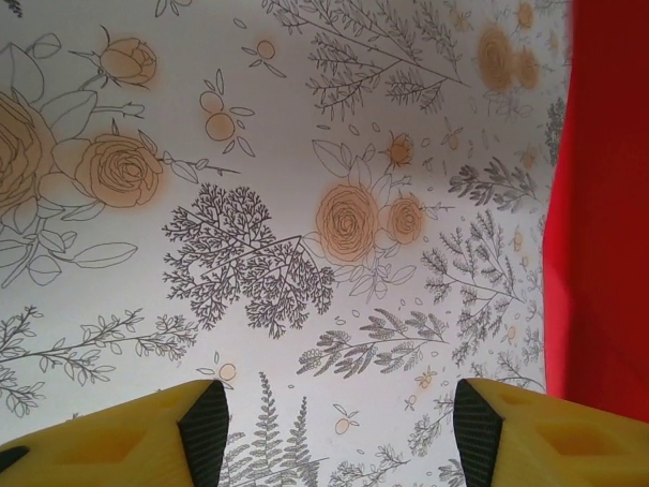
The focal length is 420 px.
The estimated distance from the surface at (x=476, y=137) to the surface at (x=346, y=131) is 11.0cm.
The camera is separated from the surface at (x=449, y=378) by 26.3cm.
Given the surface at (x=476, y=137) and the surface at (x=36, y=392), the farther one from the lens is the surface at (x=476, y=137).
